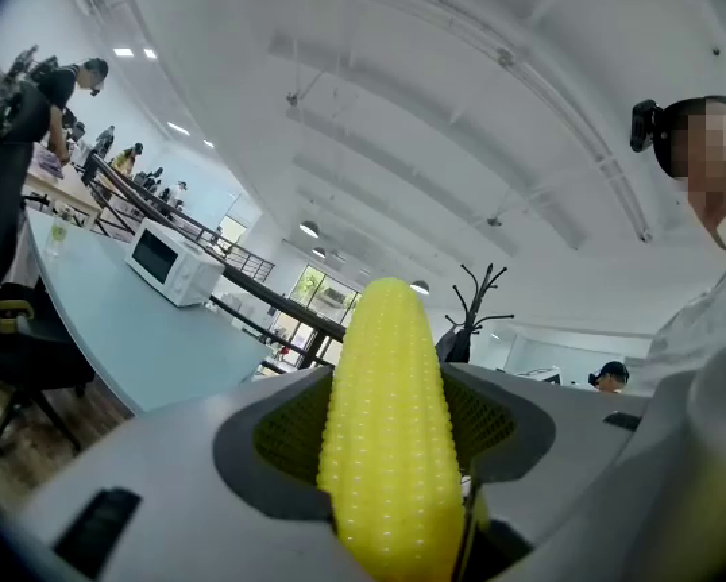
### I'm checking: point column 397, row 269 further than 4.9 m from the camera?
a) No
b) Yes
b

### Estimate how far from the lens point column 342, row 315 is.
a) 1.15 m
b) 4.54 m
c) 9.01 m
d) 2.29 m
c

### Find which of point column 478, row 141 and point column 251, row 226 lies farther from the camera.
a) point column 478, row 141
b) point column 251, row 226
b

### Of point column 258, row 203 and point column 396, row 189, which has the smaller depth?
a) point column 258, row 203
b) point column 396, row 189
b

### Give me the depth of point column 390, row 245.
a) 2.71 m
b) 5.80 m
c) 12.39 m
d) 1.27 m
b

